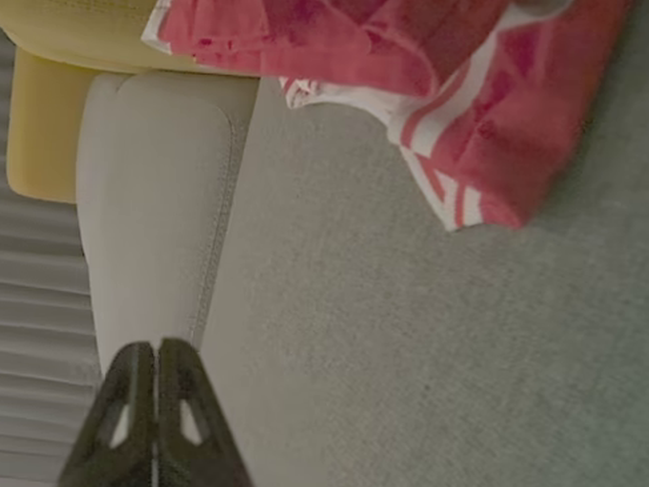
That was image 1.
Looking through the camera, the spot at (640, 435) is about 0.15 metres away.
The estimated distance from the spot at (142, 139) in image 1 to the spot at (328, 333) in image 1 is 0.81 metres.
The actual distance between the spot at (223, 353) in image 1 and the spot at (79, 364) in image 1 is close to 3.89 metres.
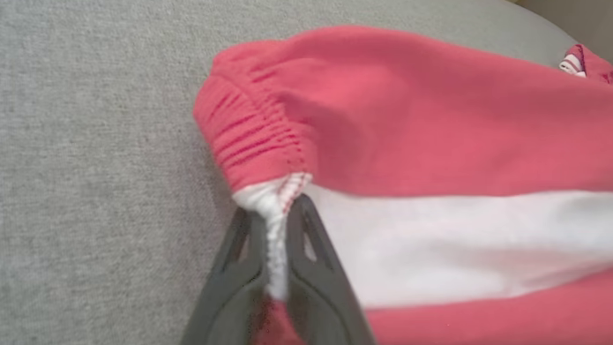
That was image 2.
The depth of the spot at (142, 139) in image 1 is 0.99 metres.
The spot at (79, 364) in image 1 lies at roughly 3.91 metres from the camera.
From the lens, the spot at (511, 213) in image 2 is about 0.12 metres away.
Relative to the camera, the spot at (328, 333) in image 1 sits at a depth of 0.26 metres.
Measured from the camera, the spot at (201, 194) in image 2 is 0.13 metres away.
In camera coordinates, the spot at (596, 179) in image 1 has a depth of 0.17 metres.
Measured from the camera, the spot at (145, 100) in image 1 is 1.06 metres away.
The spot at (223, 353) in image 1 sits 0.37 metres from the camera.
